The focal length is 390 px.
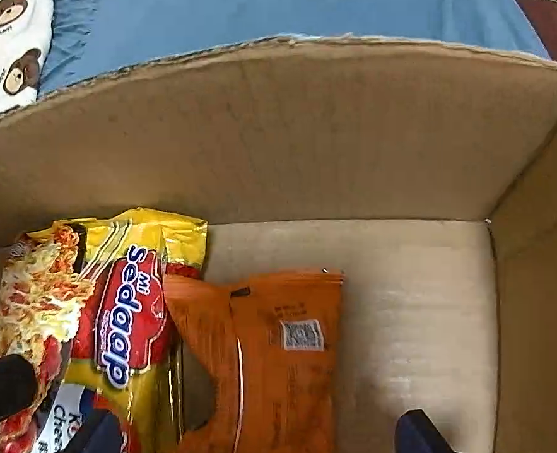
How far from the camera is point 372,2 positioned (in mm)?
606

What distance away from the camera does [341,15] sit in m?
0.608

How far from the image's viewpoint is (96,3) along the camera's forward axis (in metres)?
0.839

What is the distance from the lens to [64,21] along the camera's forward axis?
0.858 meters

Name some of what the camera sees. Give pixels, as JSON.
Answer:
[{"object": "cardboard box", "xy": [259, 144]}]

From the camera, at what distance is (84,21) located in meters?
0.826

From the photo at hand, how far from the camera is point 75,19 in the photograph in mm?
842

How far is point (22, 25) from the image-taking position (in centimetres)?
80.2
